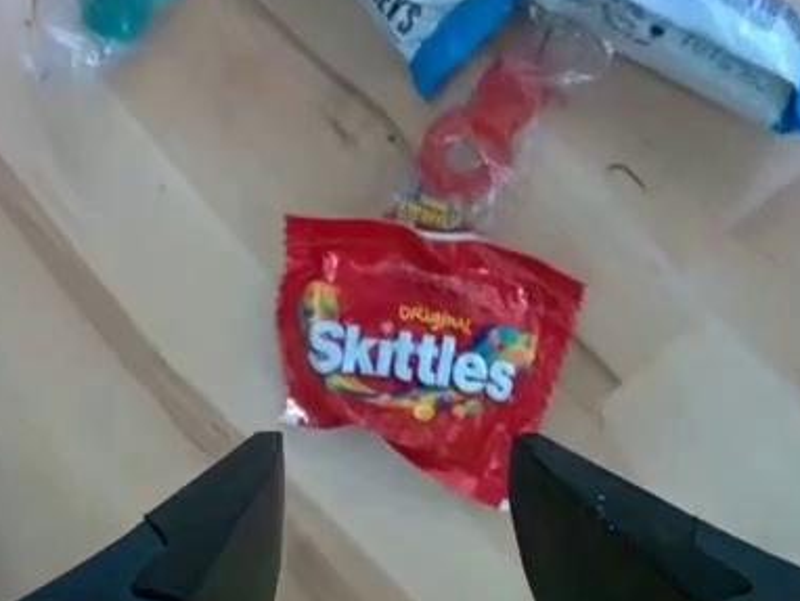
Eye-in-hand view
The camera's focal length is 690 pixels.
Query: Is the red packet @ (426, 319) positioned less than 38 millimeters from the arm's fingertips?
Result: no
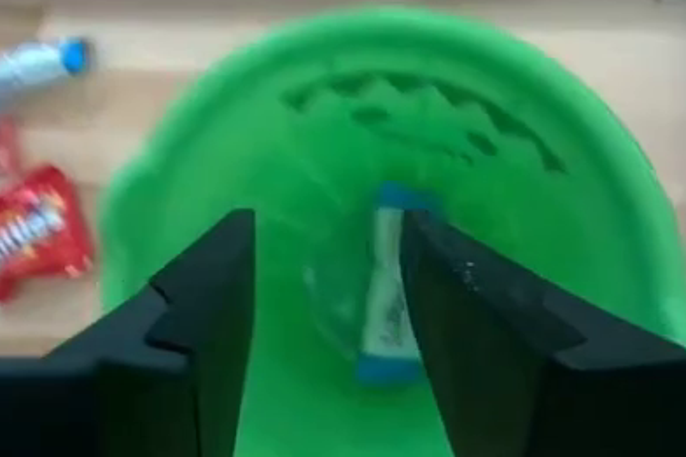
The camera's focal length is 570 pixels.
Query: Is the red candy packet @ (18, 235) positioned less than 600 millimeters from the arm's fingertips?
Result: yes
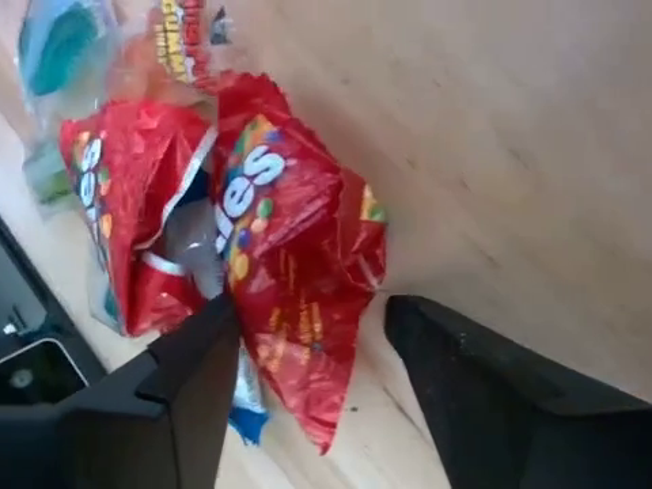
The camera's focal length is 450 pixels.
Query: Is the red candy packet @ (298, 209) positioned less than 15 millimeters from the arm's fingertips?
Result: no
